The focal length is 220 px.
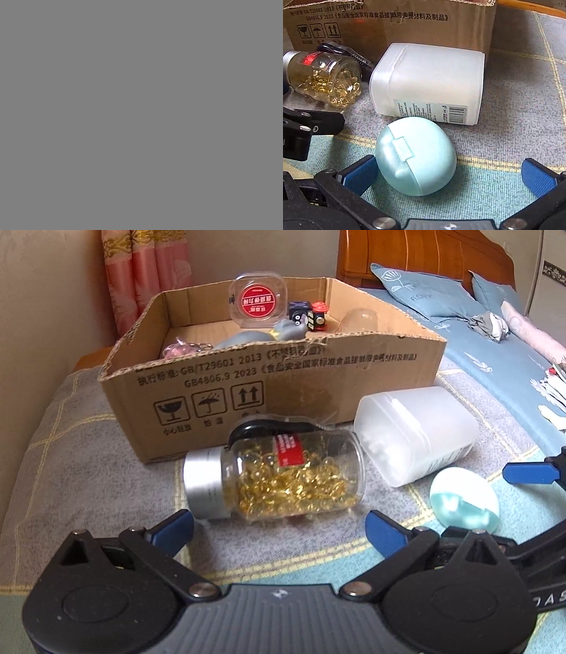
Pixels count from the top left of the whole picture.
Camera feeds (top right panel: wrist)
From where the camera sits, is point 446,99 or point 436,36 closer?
point 446,99

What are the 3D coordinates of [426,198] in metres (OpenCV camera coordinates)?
(0.000, 0.055, 0.140)

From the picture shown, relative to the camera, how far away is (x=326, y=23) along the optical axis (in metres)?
0.21

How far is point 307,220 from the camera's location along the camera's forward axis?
5.5 cm

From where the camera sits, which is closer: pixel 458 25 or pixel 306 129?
pixel 306 129

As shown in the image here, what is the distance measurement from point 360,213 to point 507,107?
0.16 metres

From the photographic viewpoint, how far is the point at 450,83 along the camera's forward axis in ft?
0.51

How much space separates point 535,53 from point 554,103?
3.54 inches

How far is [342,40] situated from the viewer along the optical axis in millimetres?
224

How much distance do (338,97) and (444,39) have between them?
0.357ft

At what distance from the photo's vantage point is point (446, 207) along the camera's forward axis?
0.13 metres

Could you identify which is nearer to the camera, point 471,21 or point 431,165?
point 431,165

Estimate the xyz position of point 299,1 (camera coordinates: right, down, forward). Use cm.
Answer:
(-17.5, -15.0, 23.9)

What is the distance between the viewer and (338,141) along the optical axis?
0.17m

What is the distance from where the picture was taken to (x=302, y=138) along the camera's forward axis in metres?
0.11

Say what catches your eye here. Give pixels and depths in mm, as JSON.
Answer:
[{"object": "pale teal egg-shaped case", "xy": [415, 157], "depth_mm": 122}, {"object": "frosted white container", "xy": [428, 82], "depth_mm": 158}]

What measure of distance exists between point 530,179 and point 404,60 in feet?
0.41

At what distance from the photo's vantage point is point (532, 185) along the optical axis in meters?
0.11
